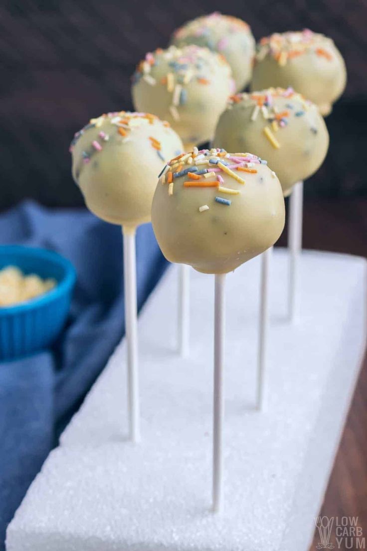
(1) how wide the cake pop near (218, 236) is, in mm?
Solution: 35 mm
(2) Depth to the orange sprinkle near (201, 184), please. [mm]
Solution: 351 mm
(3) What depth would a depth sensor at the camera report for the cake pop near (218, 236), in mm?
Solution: 351 mm
